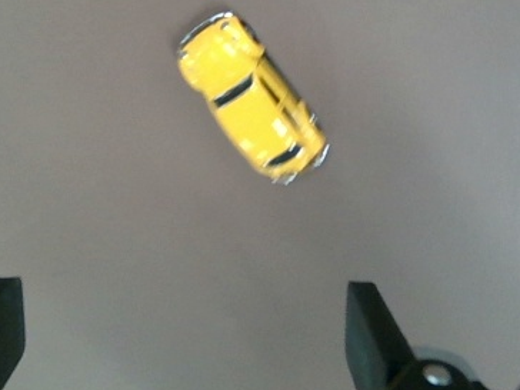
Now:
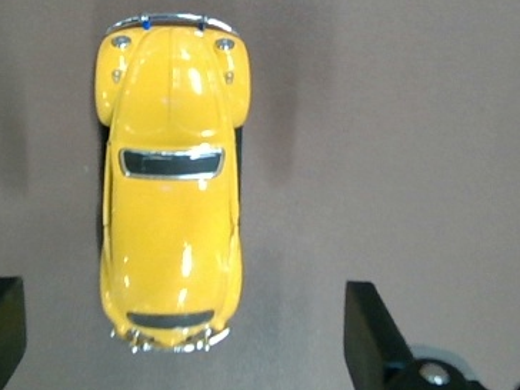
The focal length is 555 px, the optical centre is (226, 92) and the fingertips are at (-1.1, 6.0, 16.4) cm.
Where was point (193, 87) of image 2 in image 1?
[228, 54]
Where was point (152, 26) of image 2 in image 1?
[195, 37]
